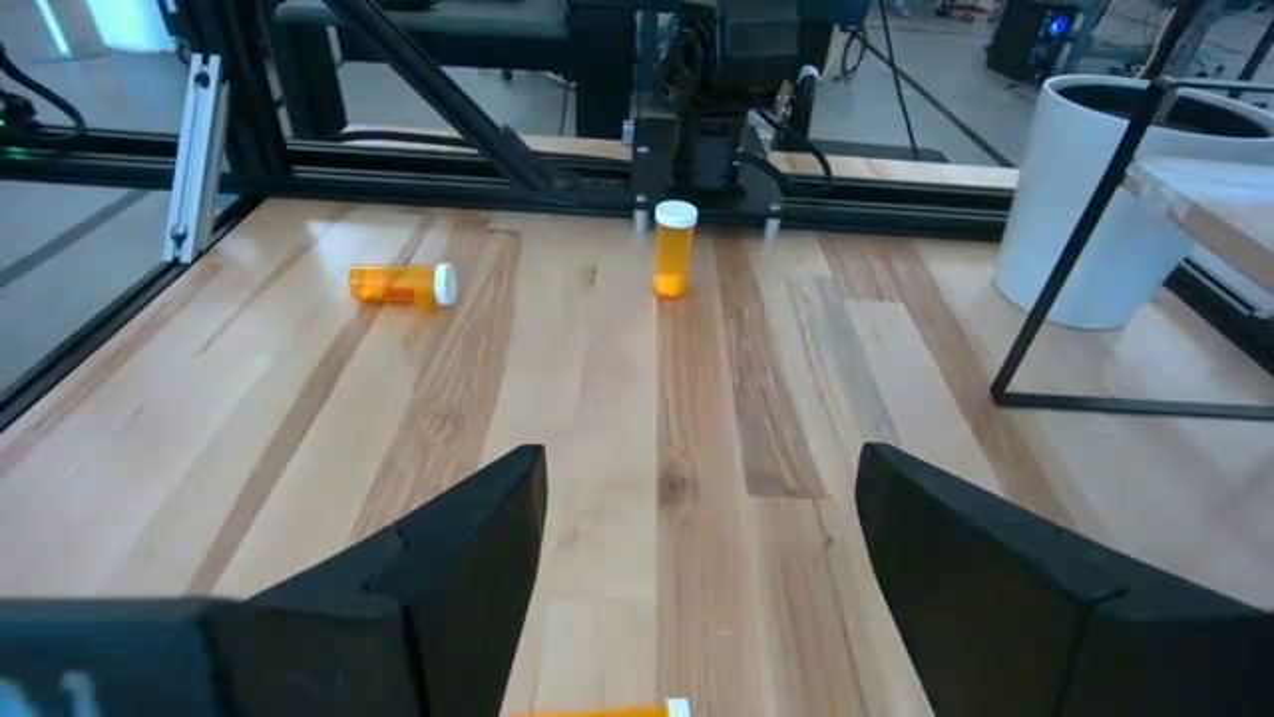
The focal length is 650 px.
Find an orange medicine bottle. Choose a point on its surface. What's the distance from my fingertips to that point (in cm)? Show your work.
Where the fingertips would meet: at (708, 471), depth ≈ 10.9 cm
Orange medicine bottle: at (383, 285), depth ≈ 41.5 cm
Forward = object depth − fingertip depth = 41.5 − 10.9 = 30.6 cm
Right of the fingertips ≈ -18.0 cm
Down from the fingertips ≈ -6.7 cm
Straight-line distance = √(forward² + right² + down²) = √(30.6² + (-18.0)² + (-6.7)²) = 36.1 cm
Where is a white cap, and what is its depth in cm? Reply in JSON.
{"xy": [673, 212], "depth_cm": 41.9}
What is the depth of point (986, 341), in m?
0.431
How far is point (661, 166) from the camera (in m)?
0.535
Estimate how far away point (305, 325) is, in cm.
39.9
